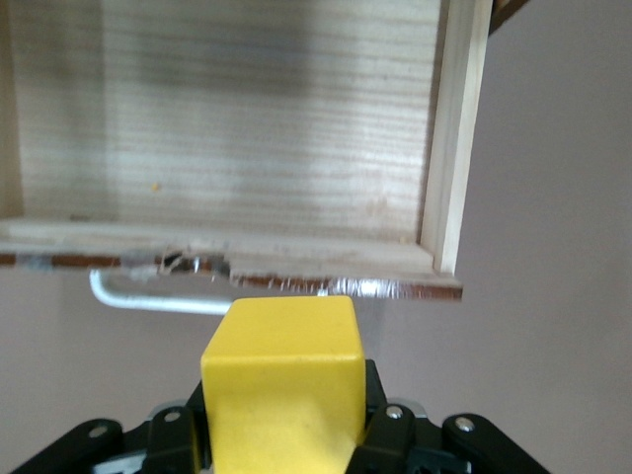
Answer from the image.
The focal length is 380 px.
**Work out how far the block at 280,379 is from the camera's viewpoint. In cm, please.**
About 11.7 centimetres

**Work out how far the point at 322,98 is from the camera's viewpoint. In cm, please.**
About 27.1 centimetres

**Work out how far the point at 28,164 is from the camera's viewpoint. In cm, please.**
About 27.6 centimetres

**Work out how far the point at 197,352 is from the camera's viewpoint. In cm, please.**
About 41.9 centimetres

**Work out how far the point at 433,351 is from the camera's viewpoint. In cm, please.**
About 42.0 centimetres

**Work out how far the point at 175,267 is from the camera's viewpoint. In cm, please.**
About 23.5 centimetres

